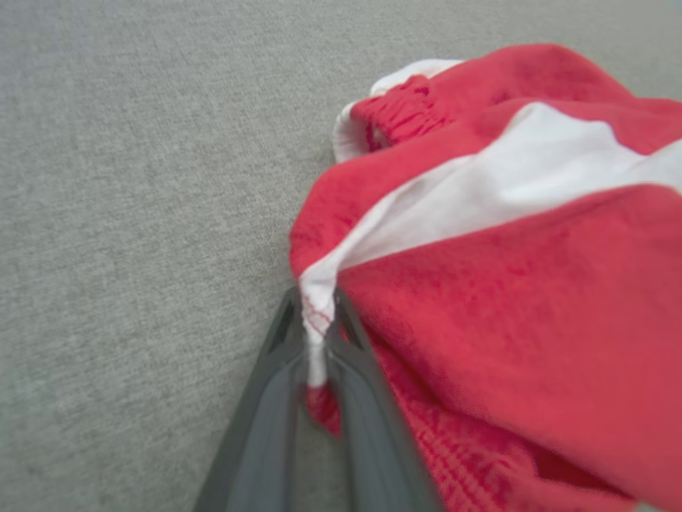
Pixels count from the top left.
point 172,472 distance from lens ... 7.6 cm.
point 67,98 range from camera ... 11.7 cm.
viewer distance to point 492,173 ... 9.0 cm.
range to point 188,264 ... 9.9 cm.
